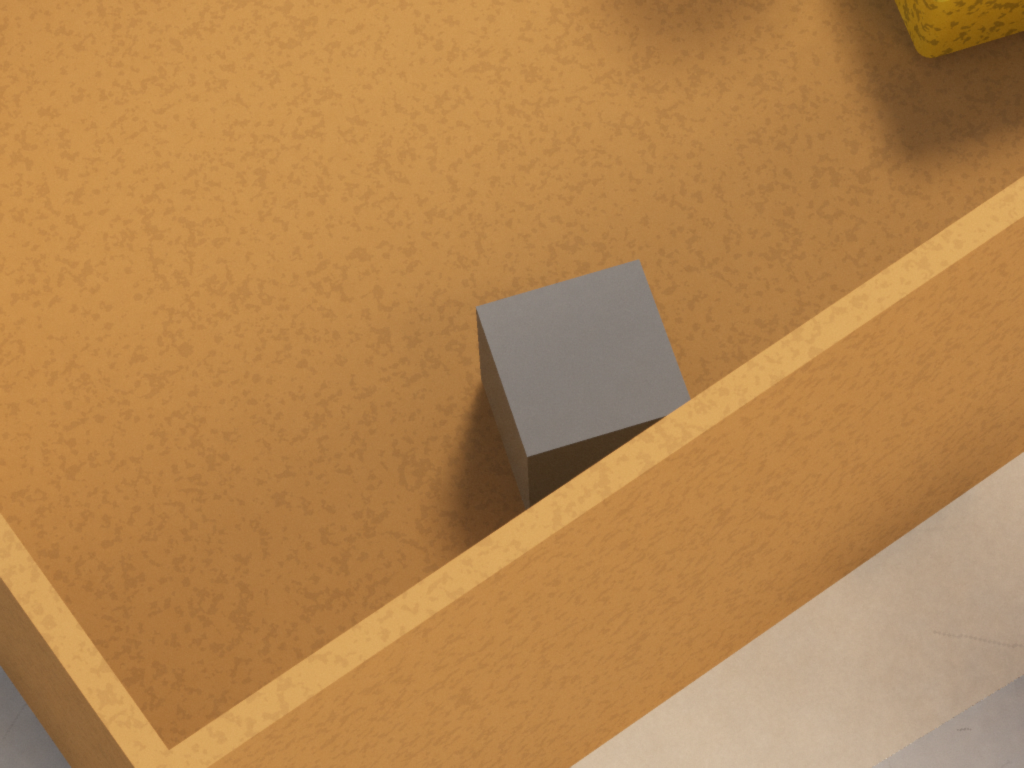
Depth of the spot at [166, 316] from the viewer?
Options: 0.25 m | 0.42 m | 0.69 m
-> 0.69 m
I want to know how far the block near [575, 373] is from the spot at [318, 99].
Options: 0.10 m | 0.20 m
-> 0.10 m
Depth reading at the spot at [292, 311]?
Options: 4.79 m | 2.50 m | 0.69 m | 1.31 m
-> 0.69 m
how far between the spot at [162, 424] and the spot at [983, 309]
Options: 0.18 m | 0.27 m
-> 0.18 m
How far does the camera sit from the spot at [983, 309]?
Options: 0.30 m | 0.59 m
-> 0.59 m
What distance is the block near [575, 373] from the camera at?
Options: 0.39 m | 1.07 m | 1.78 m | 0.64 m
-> 0.64 m
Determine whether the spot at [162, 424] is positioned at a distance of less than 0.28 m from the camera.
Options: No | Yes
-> No
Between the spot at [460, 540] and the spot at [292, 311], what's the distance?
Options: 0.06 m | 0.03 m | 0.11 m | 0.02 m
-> 0.06 m
